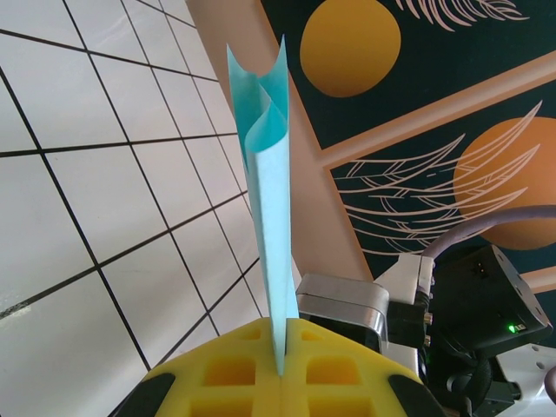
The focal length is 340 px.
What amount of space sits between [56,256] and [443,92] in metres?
0.617

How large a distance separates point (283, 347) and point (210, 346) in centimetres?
1.8

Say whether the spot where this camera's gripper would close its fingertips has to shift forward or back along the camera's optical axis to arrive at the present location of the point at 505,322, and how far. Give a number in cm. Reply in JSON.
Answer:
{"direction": "forward", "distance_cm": 10.9}

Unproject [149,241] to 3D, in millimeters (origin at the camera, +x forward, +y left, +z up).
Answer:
(338, 125, -30)

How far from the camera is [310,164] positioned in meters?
0.690

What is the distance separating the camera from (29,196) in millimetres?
245

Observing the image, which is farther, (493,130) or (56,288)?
(493,130)

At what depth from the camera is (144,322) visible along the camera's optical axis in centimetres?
30.0

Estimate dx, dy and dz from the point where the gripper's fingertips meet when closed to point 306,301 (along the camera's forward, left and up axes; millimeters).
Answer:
(55, -11, -5)

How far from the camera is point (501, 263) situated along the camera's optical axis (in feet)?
0.699

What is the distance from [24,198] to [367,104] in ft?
1.835

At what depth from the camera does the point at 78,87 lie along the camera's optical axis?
0.320m

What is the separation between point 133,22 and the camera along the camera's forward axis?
1.433 ft

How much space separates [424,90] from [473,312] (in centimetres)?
49.8

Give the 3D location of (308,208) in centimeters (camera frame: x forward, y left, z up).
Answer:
(70.8, -6.7, 0.3)

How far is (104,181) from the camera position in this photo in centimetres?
31.2

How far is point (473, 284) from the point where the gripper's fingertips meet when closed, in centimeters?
17.3

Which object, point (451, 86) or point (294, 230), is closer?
point (451, 86)

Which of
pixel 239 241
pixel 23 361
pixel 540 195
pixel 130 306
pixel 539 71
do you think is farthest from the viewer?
pixel 540 195

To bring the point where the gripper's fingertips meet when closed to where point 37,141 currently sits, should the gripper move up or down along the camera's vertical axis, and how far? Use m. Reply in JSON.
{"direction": "up", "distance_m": 0.088}

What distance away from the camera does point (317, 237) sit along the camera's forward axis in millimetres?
715

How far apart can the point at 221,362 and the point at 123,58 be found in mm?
421

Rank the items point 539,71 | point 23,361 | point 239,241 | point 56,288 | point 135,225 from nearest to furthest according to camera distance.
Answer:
point 23,361, point 56,288, point 135,225, point 239,241, point 539,71

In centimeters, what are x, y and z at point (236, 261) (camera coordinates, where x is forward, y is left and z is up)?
(47.0, 5.4, -6.9)

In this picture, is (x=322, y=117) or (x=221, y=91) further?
(x=322, y=117)

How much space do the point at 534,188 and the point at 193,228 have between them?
1.884 feet

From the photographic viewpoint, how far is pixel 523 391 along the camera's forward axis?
0.859 feet
